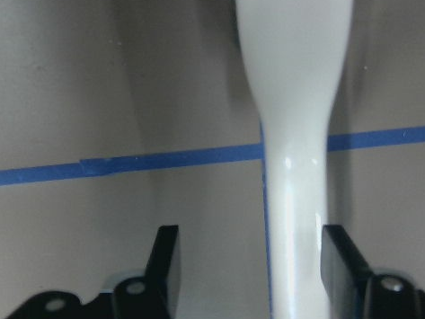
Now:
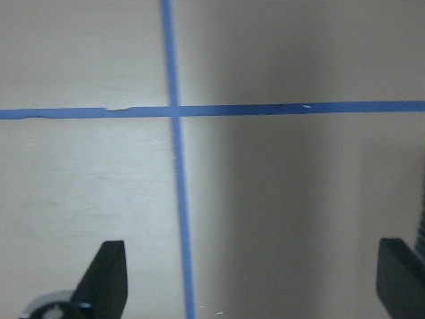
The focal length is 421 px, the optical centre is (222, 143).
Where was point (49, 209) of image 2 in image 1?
out of view
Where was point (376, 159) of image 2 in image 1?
out of view
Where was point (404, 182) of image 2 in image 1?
out of view
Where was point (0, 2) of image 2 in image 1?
out of view
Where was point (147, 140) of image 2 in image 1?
out of view
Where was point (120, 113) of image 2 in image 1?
out of view
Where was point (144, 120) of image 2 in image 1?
out of view
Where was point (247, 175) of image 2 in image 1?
out of view
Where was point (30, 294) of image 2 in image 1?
out of view
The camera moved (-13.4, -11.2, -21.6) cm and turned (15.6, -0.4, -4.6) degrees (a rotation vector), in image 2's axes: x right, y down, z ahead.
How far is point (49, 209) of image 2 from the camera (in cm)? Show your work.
Match in image 1: out of view, so can't triangulate
Estimated depth ~ 40.3 cm
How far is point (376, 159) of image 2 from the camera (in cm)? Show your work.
Match in image 1: out of view, so can't triangulate
Estimated depth ~ 38.8 cm
